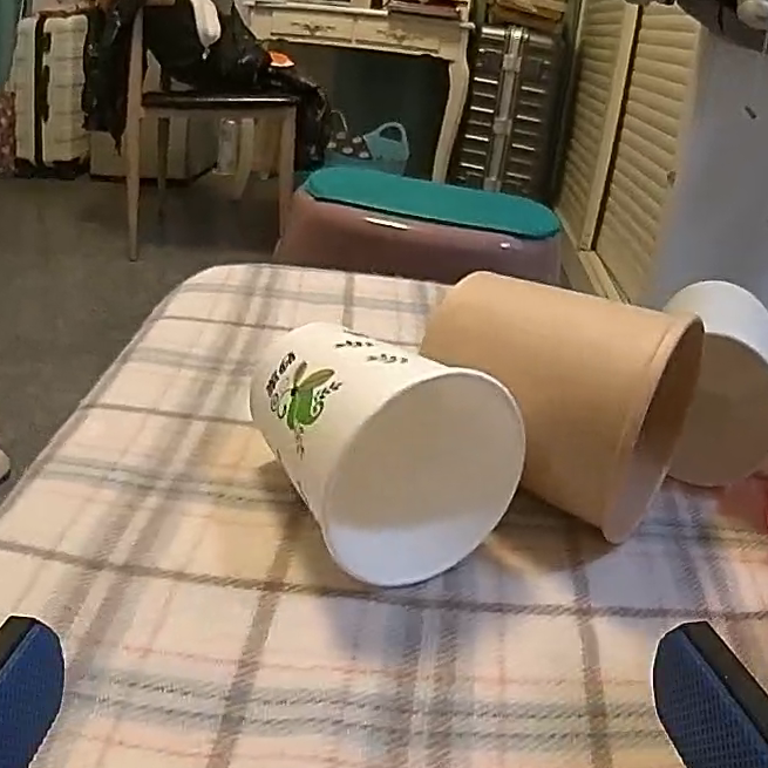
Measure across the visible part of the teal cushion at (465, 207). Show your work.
Physical size ≈ 30.8 cm
Edge pixels: (306, 179), (559, 224)
Apparent size = √((559 − 306)² + (224 − 179)²) = 257 px
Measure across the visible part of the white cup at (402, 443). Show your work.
Physical size ≈ 9.0 cm
Edge pixels: (333, 324), (467, 554)
Apparent size = √((467 − 333)² + (554 − 324)²) = 266 px
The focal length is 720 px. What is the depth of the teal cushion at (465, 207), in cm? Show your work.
Distance from the camera = focal length × physical size ÷ apparent size = 720 × 30.8 ÷ 257 = 86.3 cm
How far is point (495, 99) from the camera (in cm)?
213.7
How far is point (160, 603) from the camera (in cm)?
20.8
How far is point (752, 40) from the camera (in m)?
0.915
